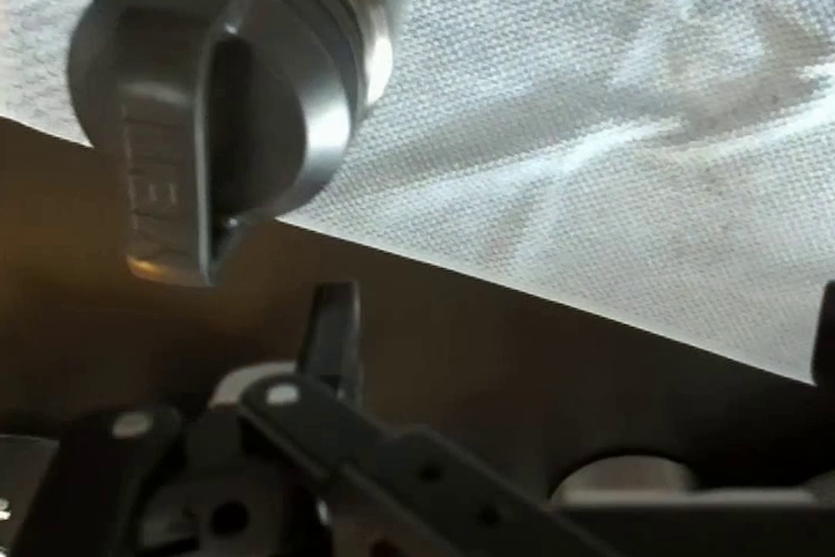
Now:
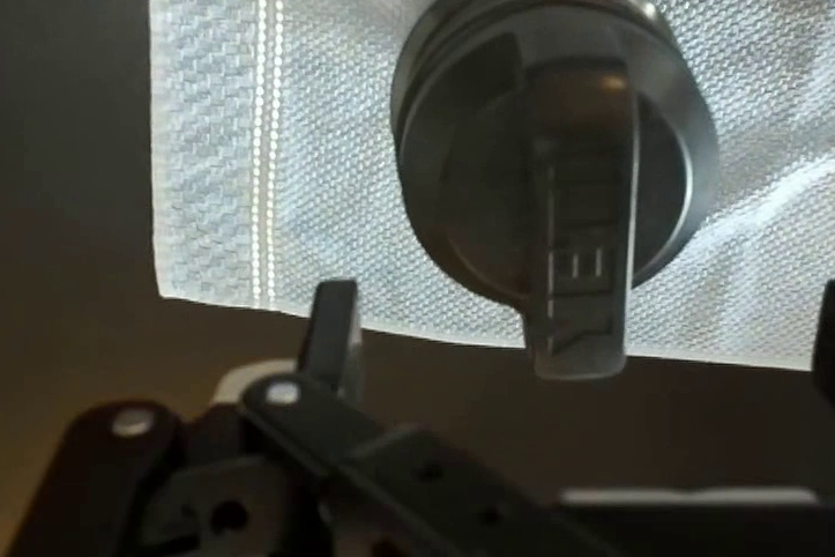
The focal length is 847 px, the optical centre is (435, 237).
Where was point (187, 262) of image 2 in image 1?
[22, 87]
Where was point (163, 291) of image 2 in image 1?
out of view
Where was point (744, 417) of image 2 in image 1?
[523, 340]
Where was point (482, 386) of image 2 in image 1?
[290, 263]
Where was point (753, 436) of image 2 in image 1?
[528, 358]
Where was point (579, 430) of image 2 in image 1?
[373, 321]
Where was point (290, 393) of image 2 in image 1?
on the gripper
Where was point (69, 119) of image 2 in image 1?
out of view
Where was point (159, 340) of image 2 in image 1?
out of view
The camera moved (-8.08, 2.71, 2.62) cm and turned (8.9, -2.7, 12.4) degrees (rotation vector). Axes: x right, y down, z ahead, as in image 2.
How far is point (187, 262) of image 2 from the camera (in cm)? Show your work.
Same point in image 1: (22, 87)
Lens distortion: small
With the camera's turn undone = (22, 87) rotated by (-8.9, 2.7, -12.4) degrees = (65, 306)
Disparity in x = 65 - 187 = -122 px
Pixels from centre = 65 - 435 = -370 px
Depth = (focal length * move right - pixels from centre * move ahead) / disparity = (847 * (-8.08) - (-370) * 2.62) / (-122) = (-6843.76 - (-969.4)) / (-122) = -5874.36 / (-122) = 48.2 cm
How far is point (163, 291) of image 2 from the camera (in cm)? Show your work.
Same point in image 1: out of view, so can't triangulate
Depth: about 48.5 cm
